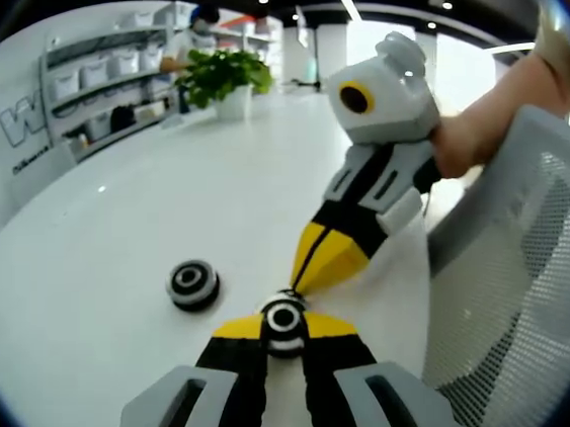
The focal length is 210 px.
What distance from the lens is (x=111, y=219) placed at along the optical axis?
24.6 centimetres

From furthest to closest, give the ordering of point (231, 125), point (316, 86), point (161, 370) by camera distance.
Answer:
point (316, 86)
point (231, 125)
point (161, 370)

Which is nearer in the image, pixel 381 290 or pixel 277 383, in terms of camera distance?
pixel 277 383

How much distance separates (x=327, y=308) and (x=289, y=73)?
5.164m

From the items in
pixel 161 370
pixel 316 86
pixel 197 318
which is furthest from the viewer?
pixel 316 86

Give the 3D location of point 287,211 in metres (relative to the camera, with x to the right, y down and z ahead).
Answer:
(0.002, -0.002, 0.239)

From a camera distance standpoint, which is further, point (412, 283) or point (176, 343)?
point (412, 283)

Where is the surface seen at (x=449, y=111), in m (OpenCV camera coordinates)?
(3.622, -2.241, 3.304)

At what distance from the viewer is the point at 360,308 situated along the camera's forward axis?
0.139 meters

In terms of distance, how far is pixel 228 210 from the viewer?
9.67 inches

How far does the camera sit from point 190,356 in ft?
0.361

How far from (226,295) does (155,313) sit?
0.205ft

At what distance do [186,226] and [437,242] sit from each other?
0.926 ft

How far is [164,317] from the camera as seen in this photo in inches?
5.25

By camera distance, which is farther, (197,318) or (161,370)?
(197,318)

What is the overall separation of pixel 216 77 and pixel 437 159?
2.389 ft

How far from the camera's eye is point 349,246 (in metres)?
0.118

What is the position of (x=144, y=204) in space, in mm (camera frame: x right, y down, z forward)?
(-210, -14, 272)

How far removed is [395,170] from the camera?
0.409 feet

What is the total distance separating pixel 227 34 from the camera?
7.473 ft

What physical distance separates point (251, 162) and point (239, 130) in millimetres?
272

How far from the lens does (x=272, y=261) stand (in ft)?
0.593

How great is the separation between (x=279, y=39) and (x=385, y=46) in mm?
4907
